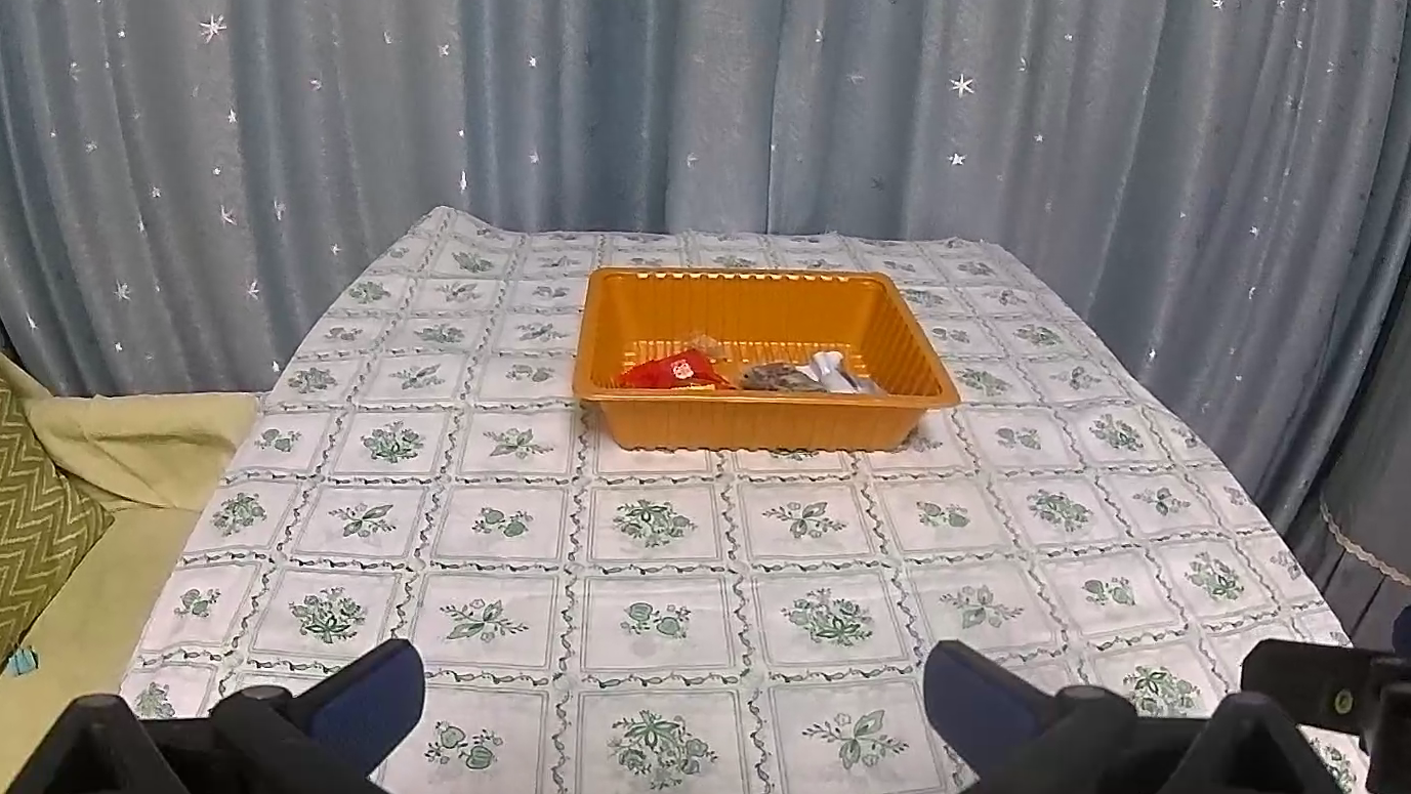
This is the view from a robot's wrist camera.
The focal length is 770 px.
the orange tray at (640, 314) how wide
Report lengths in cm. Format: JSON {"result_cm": 27.5}
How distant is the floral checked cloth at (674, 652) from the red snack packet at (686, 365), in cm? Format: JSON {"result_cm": 26.7}
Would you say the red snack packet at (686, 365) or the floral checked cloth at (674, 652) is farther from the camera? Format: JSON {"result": "red snack packet"}
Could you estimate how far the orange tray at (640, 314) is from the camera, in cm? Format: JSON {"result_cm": 68.0}
